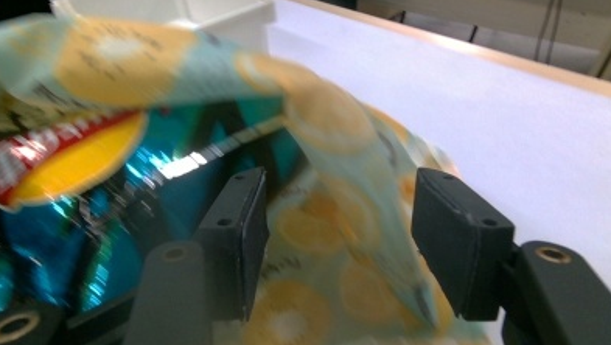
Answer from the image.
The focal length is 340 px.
Question: Compare the depth of pixel (523, 305) and pixel (523, 202). Which is farther?
Answer: pixel (523, 202)

Question: What is the depth value of pixel (48, 59)? (Unit: inches) Digits only.
Answer: 4.5

Question: Is it pixel (240, 187) or pixel (572, 137) that's closer to the camera?
Answer: pixel (240, 187)

Question: What depth would a depth sensor at the camera report for pixel (38, 62)? (Unit: inches) Digits only.
Answer: 4.6

Question: What's the depth to pixel (52, 288)? (Unit: inches) Digits only.
Answer: 4.1

Question: Using depth, how far is pixel (572, 137) from pixel (38, 62)? (Unit: inches) Digits only.
Answer: 14.0

Question: Not the pixel distance, the real one: how far is pixel (523, 305) from pixel (523, 202)? (Unit: inches) Digits only.
Answer: 8.3

